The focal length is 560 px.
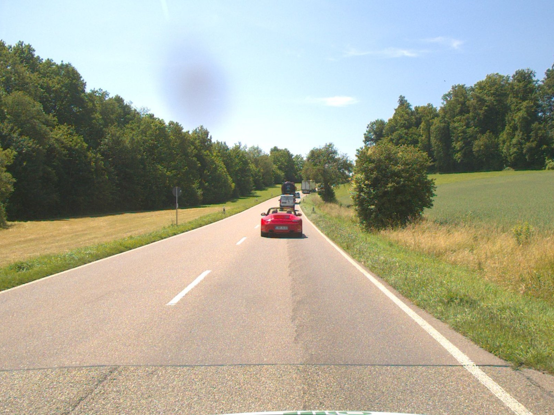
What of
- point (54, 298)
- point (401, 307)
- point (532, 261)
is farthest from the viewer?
point (532, 261)

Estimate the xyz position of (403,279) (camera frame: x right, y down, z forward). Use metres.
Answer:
(2.36, 1.29, 10.37)

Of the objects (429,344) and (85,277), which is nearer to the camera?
(429,344)

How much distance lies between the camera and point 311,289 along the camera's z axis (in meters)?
10.0

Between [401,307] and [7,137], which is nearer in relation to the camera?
[401,307]

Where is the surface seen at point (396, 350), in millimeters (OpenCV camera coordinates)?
(1265, 1446, 5871)

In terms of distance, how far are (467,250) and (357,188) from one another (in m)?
16.8

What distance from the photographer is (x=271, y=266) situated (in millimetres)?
13629

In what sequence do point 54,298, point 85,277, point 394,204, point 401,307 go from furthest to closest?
point 394,204 > point 85,277 > point 54,298 > point 401,307

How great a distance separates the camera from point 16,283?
11483 millimetres

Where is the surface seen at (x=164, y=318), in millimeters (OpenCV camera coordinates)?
(-1517, 1434, 7645)

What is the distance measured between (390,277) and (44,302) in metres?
6.29

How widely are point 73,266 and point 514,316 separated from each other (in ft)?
35.7

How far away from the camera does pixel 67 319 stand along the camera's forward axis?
7.92m

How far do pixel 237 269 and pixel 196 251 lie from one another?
5205 mm

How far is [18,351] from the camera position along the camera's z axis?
611 centimetres

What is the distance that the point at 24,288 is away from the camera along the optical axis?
11099mm

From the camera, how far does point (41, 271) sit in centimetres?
1292

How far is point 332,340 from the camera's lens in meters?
6.36

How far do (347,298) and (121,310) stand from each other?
3522 mm

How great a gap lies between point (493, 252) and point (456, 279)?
21.0 ft

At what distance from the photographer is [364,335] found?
654 cm
